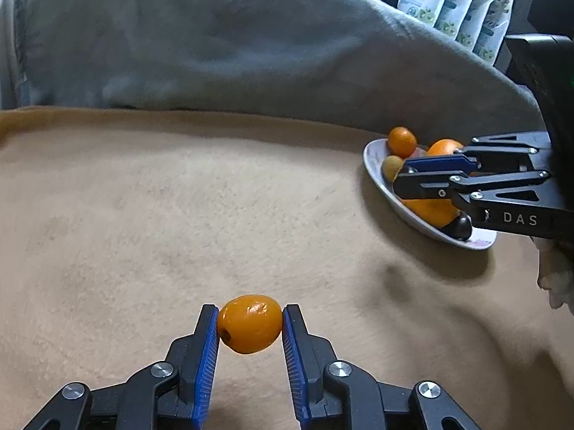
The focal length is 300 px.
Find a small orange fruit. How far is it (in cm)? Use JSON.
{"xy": [250, 322], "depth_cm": 10.9}
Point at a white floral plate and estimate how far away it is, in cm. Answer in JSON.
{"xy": [376, 152], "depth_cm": 30.2}
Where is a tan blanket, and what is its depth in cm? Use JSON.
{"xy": [64, 261], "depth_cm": 17.0}
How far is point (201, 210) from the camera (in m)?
0.225
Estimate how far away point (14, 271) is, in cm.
15.3
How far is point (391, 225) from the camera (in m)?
0.256
